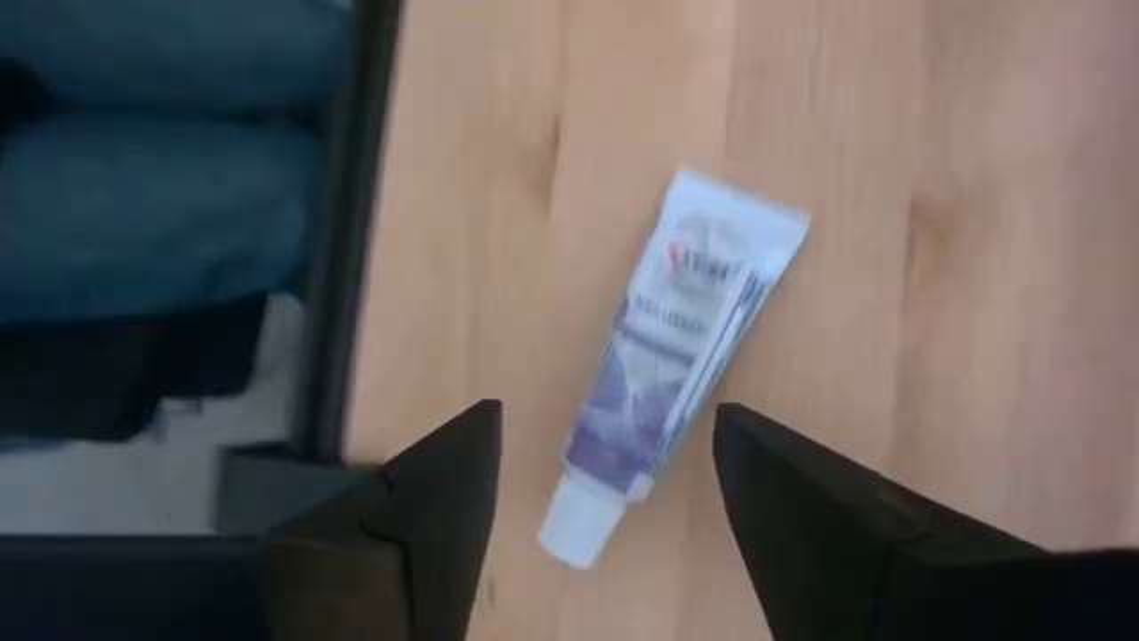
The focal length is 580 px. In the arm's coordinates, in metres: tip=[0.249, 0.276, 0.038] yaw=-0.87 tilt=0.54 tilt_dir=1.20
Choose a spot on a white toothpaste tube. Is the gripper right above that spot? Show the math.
White toothpaste tube: at (668, 364)
Going straight down, the gripper lands at: (642, 413)
Offset right in the image ≈ 0.005 m
Offset up in the image ≈ 0.011 m
Image right, in the arm's axes = (cos(yaw), sin(yaw)) = (cos(-0.87), sin(-0.87)) = (0.645, -0.764)
Image up, in the arm's axes = (-sin(yaw), cos(yaw)) = (0.764, 0.645)
Move = offset right × image right + offset up × image up = 0.005 × (0.645, -0.764) + 0.011 × (0.764, 0.645) = (0.012, 0.003) m
Goal = tip + move = (0.249, 0.276) + (0.012, 0.003) = (0.261, 0.279) m
Distance to move = √(0.012² + 0.003²) = 0.012 m
Lined up (within 0.02 m)? 0.012 < 0.02, so yes
